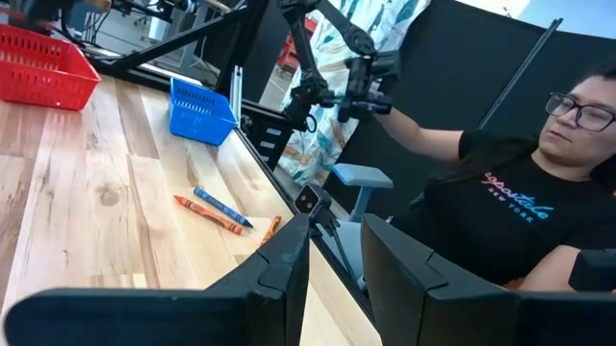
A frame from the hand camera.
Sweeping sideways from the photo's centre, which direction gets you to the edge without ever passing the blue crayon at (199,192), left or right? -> right
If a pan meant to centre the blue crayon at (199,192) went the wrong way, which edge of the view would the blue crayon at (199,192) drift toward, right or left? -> left
